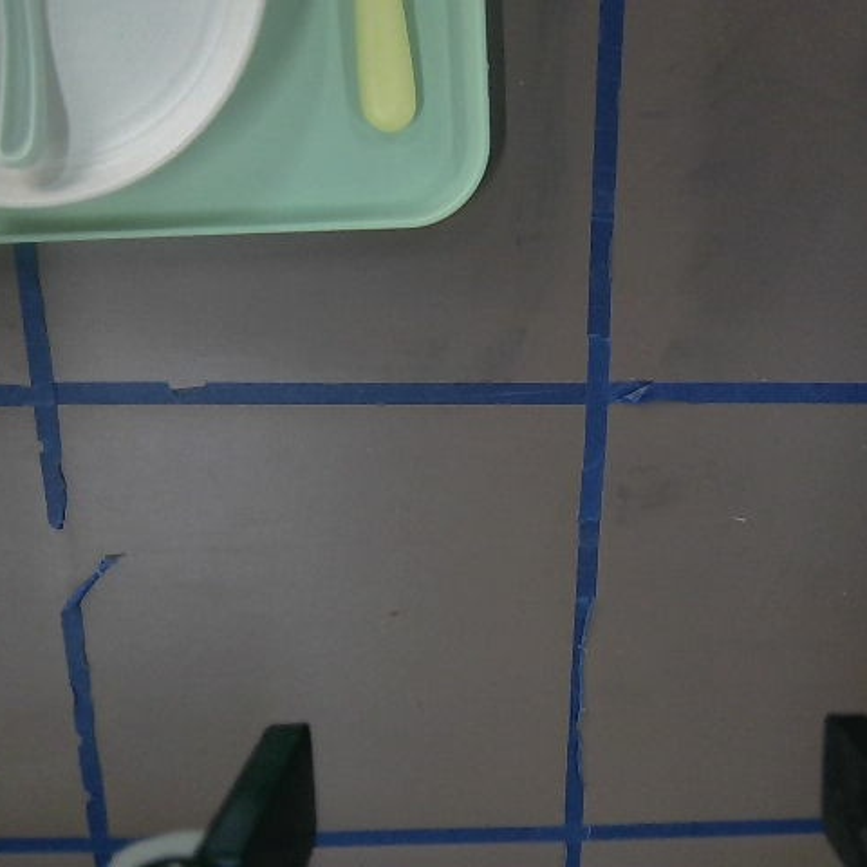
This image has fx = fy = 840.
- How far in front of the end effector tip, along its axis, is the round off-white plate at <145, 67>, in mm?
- The round off-white plate at <145, 67>: 189 mm.
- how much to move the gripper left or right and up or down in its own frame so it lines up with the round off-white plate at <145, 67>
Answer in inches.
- Move 6.1 in left and 7.3 in up.
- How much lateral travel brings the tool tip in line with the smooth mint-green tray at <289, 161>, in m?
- It comes to 0.100 m left.
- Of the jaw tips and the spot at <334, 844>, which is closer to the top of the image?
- The jaw tips are closer to the top edge than the spot at <334, 844>.
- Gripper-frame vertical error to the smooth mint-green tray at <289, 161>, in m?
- It's 0.150 m up in the gripper's frame.
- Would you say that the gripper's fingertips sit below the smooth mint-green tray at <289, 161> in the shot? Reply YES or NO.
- YES.
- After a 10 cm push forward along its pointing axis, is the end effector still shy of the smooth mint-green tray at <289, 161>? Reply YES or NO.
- YES.
